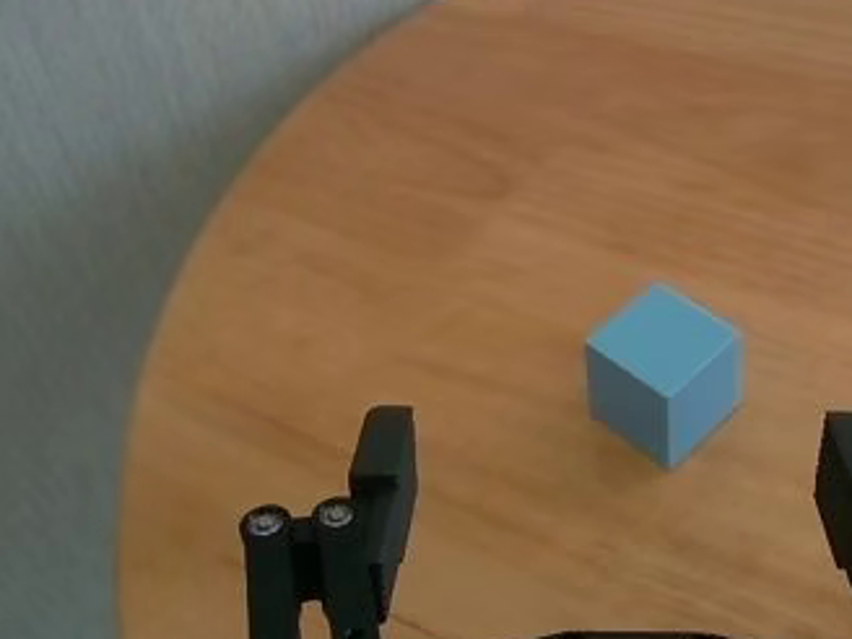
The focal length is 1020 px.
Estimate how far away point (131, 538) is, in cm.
26.7
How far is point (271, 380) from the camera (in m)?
0.31
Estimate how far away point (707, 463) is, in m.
0.27
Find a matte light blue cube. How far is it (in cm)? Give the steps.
Pixel: (666, 359)
Edges: (611, 319), (718, 425)
Span in the image = √((718 − 611)² + (425 − 319)²) = 151 px
Physical span ≈ 4.1 cm
Distance from the camera = focal length × physical span ÷ span in the image = 1020 × 4.1 ÷ 151 = 27.7 cm
